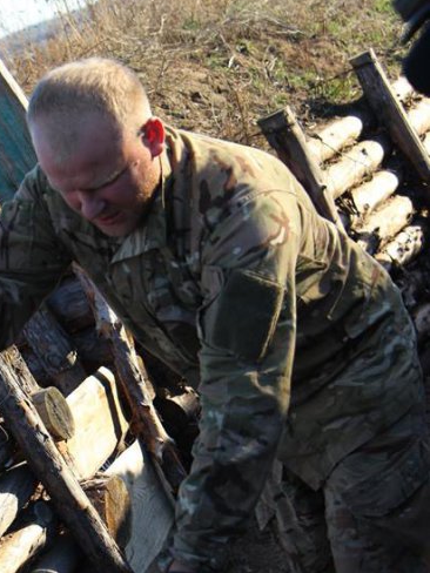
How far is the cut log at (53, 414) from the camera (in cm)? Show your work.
Opposite edges: (41, 388), (68, 440)
Physical size: about 29.6 cm
Size in the image = sqrt((68 - 41)^2 + (440 - 388)^2) = 59 px
Focal length: about 1150 px
Depth = focal length * physical size / size in the image = 1150 * 29.6 / 59 = 576.9 cm
